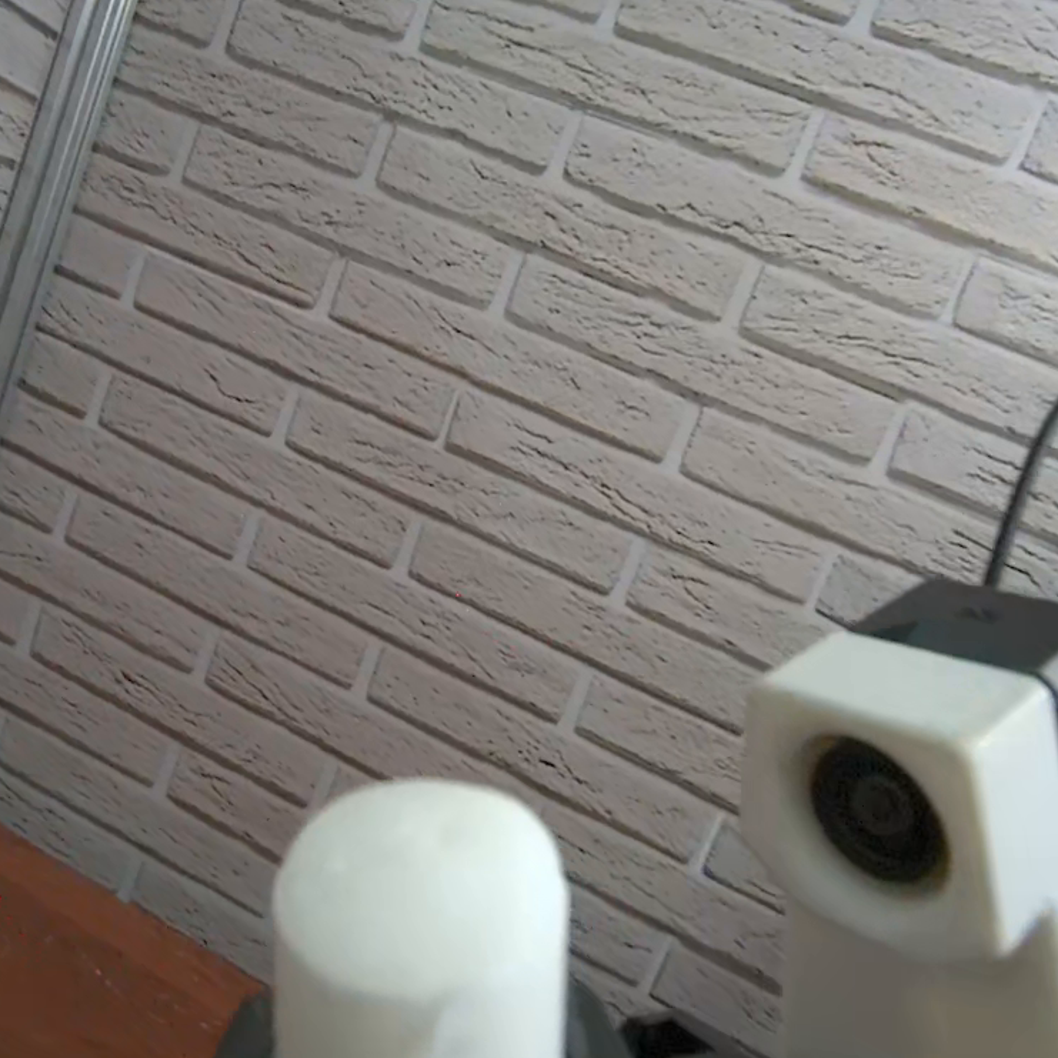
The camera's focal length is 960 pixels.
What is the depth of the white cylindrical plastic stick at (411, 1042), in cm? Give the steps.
Physical size ≈ 2.2 cm
Edge pixels: (276, 1041), (565, 1044)
Apparent size = √((565 − 276)² + (1044 − 1041)²) = 289 px
Depth = focal length × physical size / apparent size = 960 × 2.2 / 289 = 7.3 cm
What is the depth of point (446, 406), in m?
0.68
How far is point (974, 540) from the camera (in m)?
0.60
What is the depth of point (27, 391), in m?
0.77
